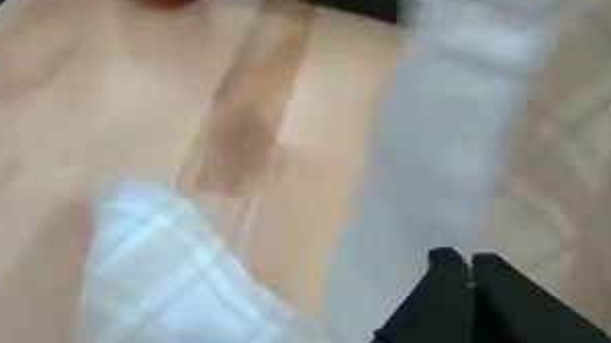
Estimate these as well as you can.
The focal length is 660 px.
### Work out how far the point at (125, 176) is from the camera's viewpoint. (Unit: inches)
About 15 in.

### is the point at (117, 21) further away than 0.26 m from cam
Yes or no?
yes

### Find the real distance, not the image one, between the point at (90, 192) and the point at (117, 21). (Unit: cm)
Estimated: 17 cm.

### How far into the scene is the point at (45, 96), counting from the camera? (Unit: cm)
The depth is 43 cm.

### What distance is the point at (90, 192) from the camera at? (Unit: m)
About 0.38 m from the camera.

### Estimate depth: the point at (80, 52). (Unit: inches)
The depth is 18 in.

